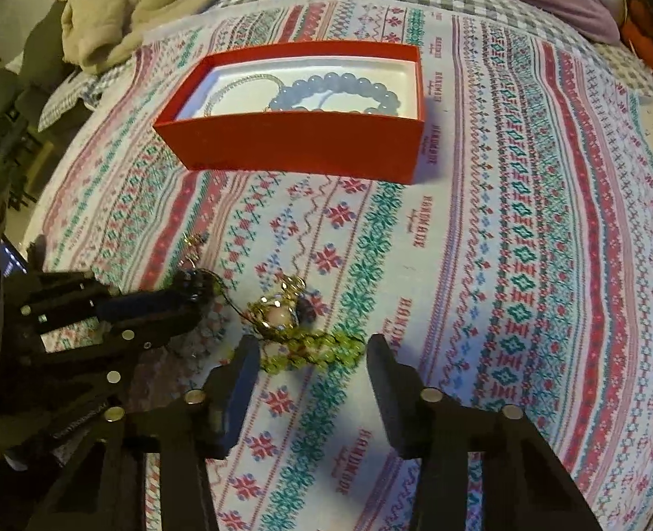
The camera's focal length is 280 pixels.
### What is the depth value of the spot at pixel <514, 164>? No need to be exact.
The camera is 184 millimeters from the spot at pixel <514, 164>.

### Which sits closer to the camera, the spot at pixel <121, 100> or the spot at pixel <279, 444>, in this frame?
It's the spot at pixel <279, 444>.

### What's the depth of the spot at pixel <464, 265> in this frame? No need to be exact.
Maybe 165 millimeters.

### need distance the spot at pixel <367, 151> to the spot at pixel <514, 164>
No need to be exact.
Somewhere around 128 millimeters.

### Find the distance between the spot at pixel <452, 376> and the camera. No need to be exact.
Maybe 146 millimeters.

### Can you tell how far the spot at pixel <367, 151> is from the camera? No need to be exact.
176 millimeters or so.

